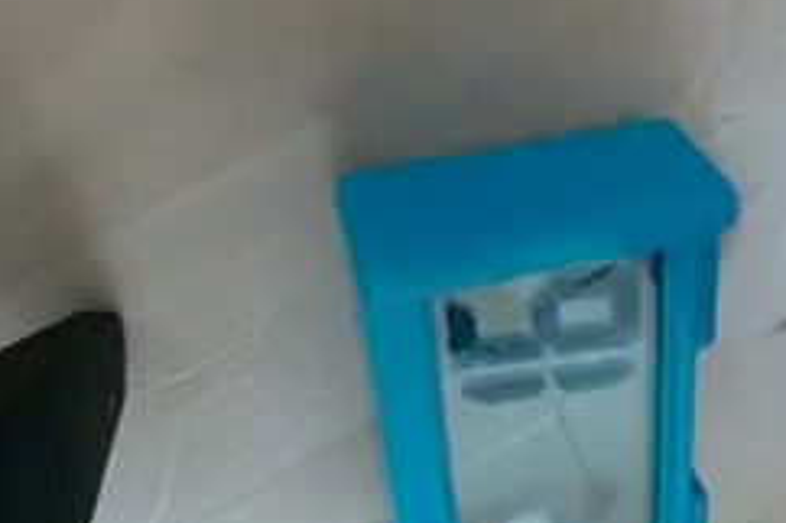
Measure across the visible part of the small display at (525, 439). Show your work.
Real span ≈ 2.3 cm
Edge pixels: (448, 448), (655, 425)
Span in pixels = √((655 - 448)² + (448 - 425)²) = 208 px
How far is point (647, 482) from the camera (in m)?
0.117
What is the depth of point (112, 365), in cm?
10.6
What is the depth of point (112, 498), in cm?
12.0
